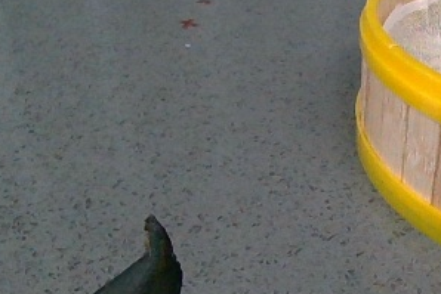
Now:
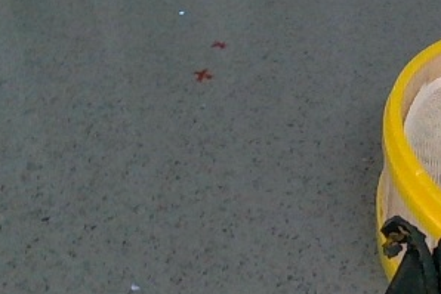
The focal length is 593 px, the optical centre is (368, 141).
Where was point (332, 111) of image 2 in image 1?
[313, 50]
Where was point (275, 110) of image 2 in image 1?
[259, 49]
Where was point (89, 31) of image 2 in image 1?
out of view
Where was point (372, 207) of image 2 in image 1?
[352, 120]
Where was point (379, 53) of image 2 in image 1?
[360, 8]
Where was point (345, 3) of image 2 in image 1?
out of view
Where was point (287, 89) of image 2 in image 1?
[270, 34]
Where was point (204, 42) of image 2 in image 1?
out of view
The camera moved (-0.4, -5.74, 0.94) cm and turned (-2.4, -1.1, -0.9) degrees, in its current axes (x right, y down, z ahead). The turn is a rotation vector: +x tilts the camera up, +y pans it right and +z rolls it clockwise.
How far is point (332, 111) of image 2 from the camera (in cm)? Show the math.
Same point in image 1: (313, 50)
Lens distortion: small
Without the rotation = (313, 50) rotated by (2.4, 1.1, 0.9) degrees = (326, 24)
Parallax in y = 24 − 111 = -87 px
Pixels from centre = 24 − 141 = -117 px
Depth = (focal length × move down − pixels from centre × move ahead) / parallax = (593 × (-5.74) − (-117) × 0.94) / (-87) = (-3403.82 − (-109.98)) / (-87) = -3293.84 / (-87) = 37.9 cm
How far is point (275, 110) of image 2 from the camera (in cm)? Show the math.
Same point in image 1: (259, 49)
Lens distortion: small
Without the rotation = (259, 49) rotated by (2.4, 1.1, 0.9) degrees = (272, 22)
Parallax in y = 22 − 110 = -88 px
Pixels from centre = 22 − 141 = -119 px
Depth = (focal length × move down − pixels from centre × move ahead) / parallax = (593 × (-5.74) − (-119) × 0.94) / (-88) = (-3403.82 − (-111.86)) / (-88) = -3291.96 / (-88) = 37.4 cm
